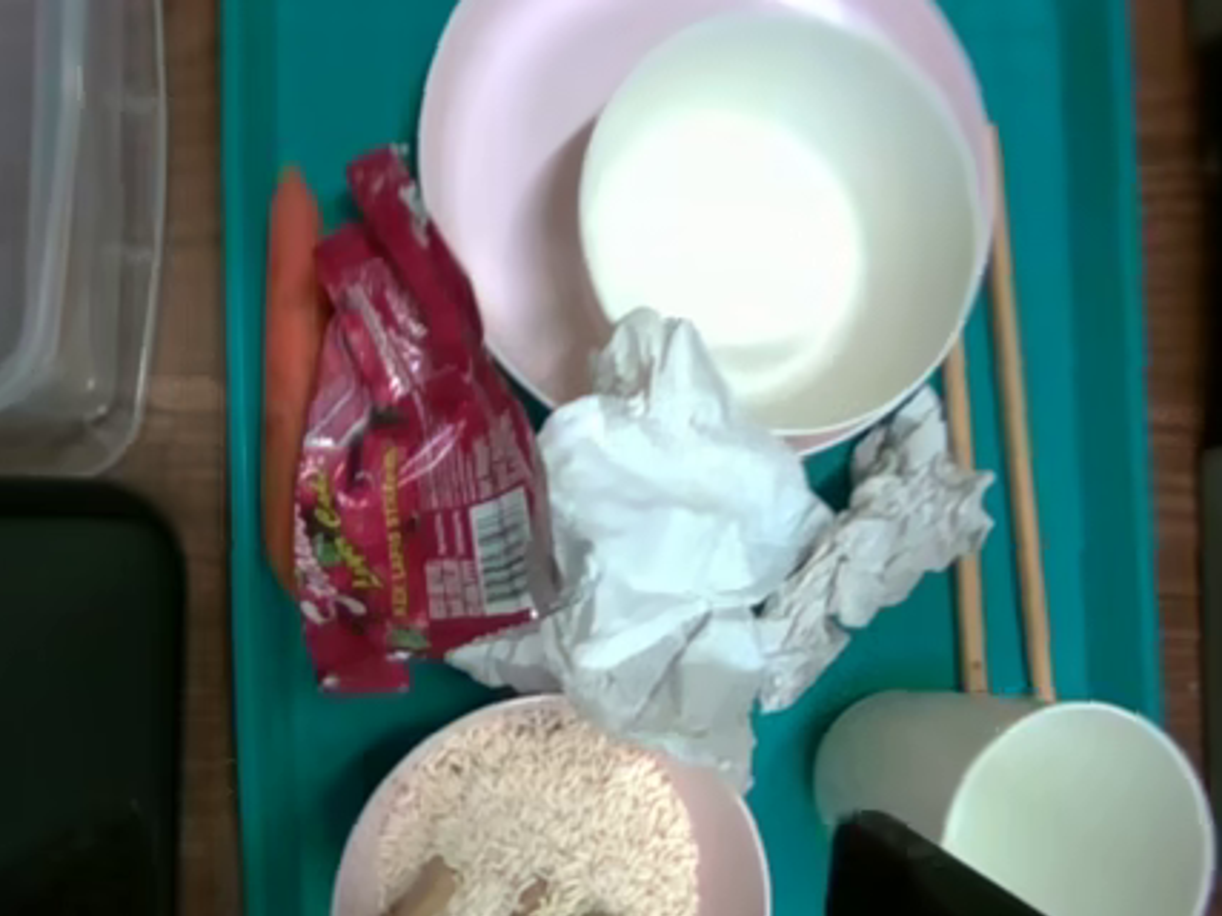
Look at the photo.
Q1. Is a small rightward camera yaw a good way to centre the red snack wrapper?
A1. no

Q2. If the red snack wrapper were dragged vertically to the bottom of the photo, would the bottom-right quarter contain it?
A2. no

